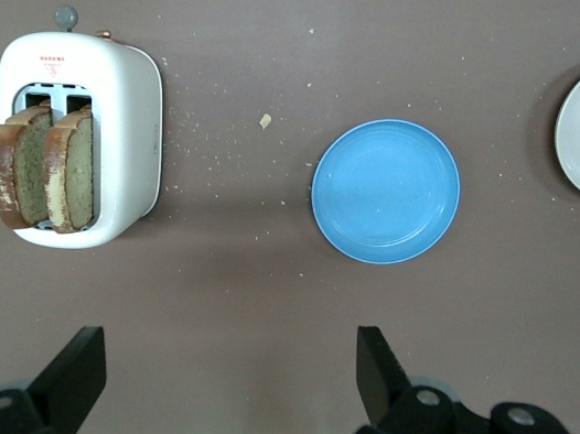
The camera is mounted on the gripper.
[request] What's farther from the viewpoint: the slice at 17,139 or the blue plate?
[reply] the blue plate
[request] Planning a pinch grasp on the blue plate: how wide is it?
[reply] 19.6 cm
[request] i need the depth for the white toaster
[reply] 41.3 cm
